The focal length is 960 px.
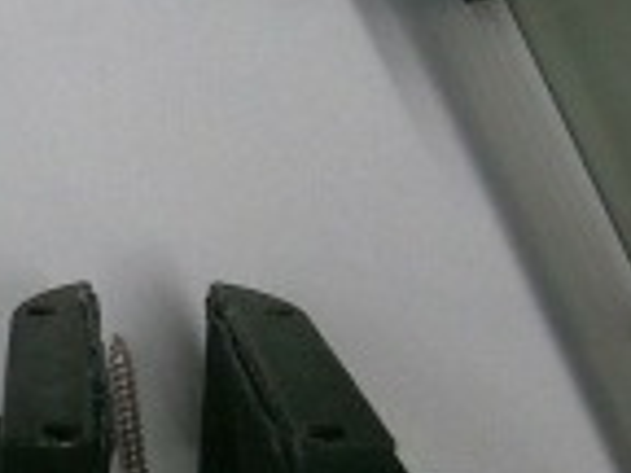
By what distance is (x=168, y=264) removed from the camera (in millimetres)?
119

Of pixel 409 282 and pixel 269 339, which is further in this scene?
pixel 409 282

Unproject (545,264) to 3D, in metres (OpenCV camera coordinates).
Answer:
(0.028, 0.004, 0.130)

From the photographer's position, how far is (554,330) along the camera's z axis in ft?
0.424

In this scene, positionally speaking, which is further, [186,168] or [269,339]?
[186,168]

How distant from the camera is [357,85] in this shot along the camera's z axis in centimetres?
12.8

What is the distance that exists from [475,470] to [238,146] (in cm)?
5.0

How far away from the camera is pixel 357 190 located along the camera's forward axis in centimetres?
12.6

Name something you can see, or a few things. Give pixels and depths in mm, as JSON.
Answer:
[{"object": "tiny screw", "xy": [138, 440], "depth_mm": 113}]

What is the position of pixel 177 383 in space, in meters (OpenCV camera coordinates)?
(-0.017, 0.018, 0.117)

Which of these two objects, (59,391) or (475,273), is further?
(475,273)

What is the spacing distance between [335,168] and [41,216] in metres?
0.037

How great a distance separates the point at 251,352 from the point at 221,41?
53 mm

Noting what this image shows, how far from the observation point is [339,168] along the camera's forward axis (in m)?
0.126

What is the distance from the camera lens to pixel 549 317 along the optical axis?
12.9 cm

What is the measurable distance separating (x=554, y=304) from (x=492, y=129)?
0.077ft

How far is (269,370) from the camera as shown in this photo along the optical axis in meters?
0.083

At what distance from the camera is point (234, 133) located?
12.3 centimetres
